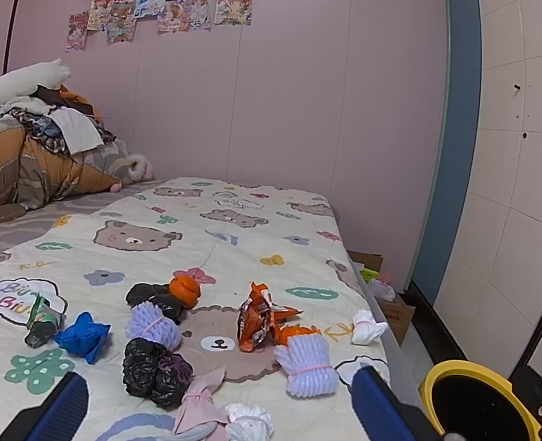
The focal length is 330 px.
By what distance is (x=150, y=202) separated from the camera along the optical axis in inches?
49.30

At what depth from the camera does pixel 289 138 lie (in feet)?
6.01

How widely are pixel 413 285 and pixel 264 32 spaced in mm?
1719

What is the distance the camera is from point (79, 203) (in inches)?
48.41

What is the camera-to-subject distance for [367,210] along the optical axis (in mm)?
1900

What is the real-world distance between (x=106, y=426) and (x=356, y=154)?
1815mm

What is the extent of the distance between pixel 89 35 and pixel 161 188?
4.194 ft

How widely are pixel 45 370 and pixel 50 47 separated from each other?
7.768ft

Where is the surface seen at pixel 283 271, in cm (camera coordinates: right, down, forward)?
(2.9, 11.3, 72.0)

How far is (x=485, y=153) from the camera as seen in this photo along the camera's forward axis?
1267 mm

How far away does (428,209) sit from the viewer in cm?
185.3

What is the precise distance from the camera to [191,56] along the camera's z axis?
5.666 feet

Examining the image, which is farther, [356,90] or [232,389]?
[356,90]

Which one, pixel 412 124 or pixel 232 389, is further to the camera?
pixel 412 124

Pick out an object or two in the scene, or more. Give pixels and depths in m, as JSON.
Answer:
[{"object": "pink-grey wrapper", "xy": [199, 415], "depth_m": 0.268}, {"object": "blue wad", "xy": [82, 338], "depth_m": 0.326}, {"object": "black plastic bag", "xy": [151, 373], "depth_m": 0.295}, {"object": "orange snack wrapper", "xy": [261, 319], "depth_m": 0.441}]

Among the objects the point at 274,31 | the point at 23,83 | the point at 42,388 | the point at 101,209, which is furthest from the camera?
the point at 274,31

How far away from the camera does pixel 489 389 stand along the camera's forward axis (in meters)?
0.47

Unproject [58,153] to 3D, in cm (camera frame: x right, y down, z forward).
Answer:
(-87.0, -32.7, 115.6)
